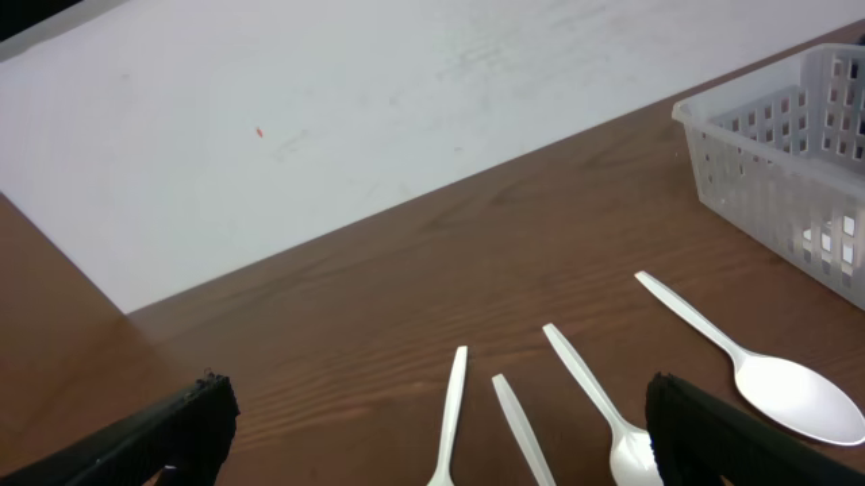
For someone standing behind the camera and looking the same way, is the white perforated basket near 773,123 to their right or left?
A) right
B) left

A

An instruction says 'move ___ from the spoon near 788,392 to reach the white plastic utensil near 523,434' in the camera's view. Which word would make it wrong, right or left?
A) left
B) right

B

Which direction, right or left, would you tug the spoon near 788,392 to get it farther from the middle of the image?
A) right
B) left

A

